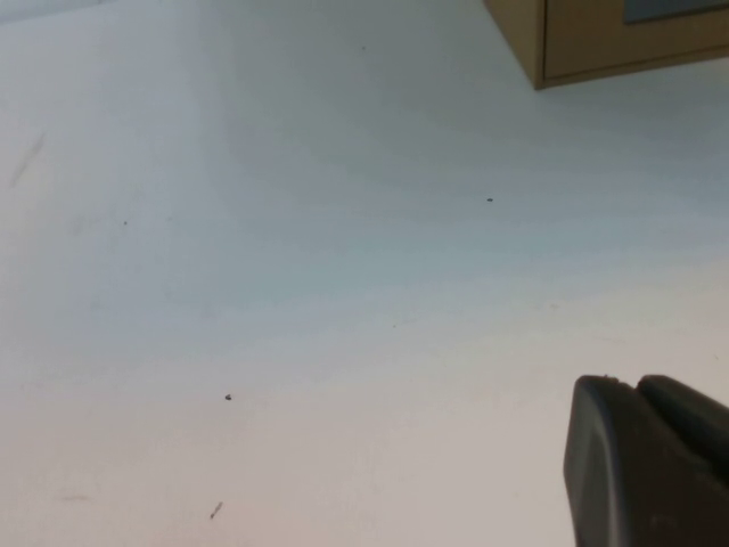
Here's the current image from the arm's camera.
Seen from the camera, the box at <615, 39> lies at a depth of 40.4 centimeters.
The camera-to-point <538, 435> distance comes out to 24.8 centimeters.
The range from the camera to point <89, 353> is 30.9 centimeters.
